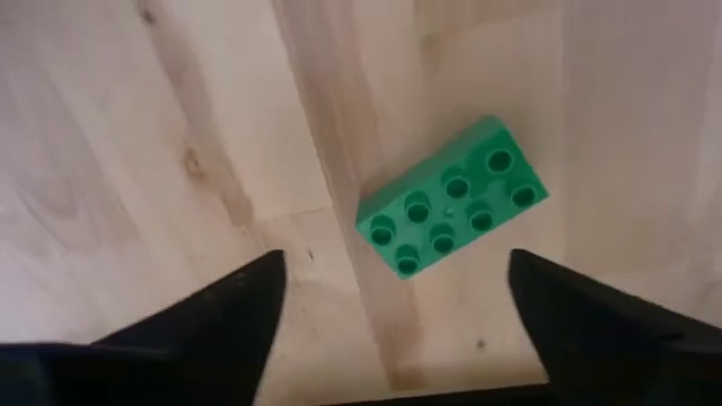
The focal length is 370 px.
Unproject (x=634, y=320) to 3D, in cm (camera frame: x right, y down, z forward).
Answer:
(4.7, 2.0, 6.3)

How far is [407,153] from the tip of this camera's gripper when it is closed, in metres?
0.057

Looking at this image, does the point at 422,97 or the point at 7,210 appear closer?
the point at 422,97

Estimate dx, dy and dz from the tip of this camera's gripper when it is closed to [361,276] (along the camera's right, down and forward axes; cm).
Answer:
(-1.1, 1.5, 6.7)

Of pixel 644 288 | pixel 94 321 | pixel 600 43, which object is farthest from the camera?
pixel 94 321

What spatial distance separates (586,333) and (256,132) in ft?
0.423

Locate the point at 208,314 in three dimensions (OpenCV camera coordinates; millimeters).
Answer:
(-29, 20, 67)

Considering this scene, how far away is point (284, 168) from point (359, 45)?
5.7 centimetres

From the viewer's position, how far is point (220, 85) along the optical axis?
0.462ft

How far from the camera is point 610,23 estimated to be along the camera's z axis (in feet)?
0.412

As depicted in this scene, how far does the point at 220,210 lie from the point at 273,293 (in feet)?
0.282

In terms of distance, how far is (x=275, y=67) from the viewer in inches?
5.40

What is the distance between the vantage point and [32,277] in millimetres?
188

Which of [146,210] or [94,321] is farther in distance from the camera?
[94,321]

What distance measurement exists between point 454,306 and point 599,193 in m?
0.083

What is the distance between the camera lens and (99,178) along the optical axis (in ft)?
0.529

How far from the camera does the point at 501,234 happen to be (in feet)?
0.534

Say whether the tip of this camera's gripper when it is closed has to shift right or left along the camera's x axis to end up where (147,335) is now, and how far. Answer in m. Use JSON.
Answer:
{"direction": "left", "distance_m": 0.045}

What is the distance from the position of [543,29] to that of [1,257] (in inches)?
10.53

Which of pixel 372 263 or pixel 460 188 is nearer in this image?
pixel 460 188

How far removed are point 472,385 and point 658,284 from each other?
0.106m

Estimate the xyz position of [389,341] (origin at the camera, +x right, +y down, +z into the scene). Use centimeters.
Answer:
(1.4, 7.1, 19.3)

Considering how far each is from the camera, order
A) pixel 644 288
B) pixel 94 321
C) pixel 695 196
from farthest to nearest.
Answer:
pixel 94 321 → pixel 644 288 → pixel 695 196

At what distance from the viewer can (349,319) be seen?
189mm

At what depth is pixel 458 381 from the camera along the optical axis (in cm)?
20.4

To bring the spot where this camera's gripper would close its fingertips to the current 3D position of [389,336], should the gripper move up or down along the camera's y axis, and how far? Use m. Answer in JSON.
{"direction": "down", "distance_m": 0.049}

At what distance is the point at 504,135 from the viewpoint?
0.126 m
